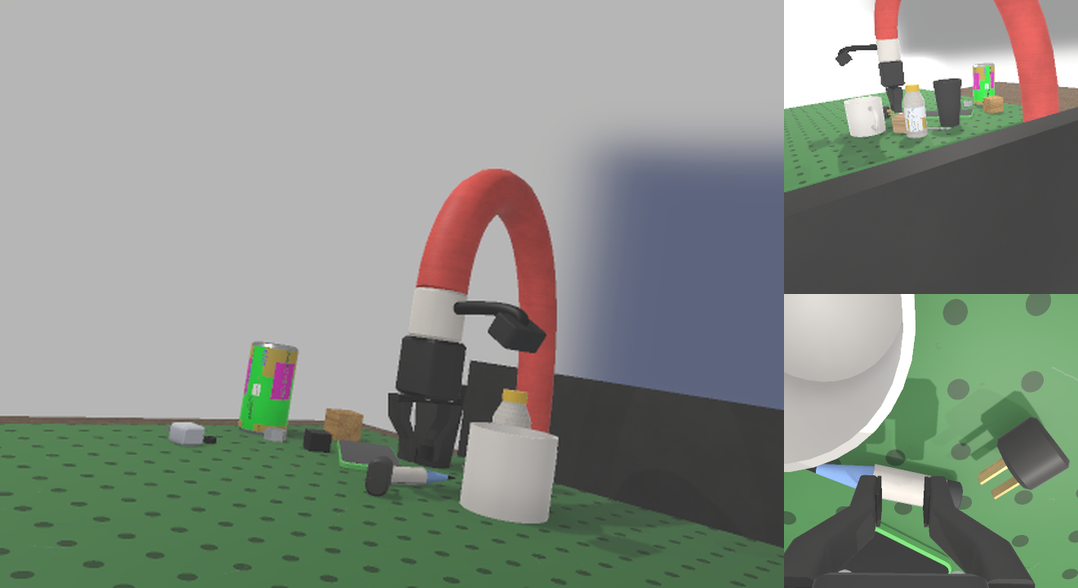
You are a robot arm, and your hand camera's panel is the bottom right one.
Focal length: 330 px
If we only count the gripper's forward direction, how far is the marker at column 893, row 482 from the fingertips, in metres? About 0.014 m.
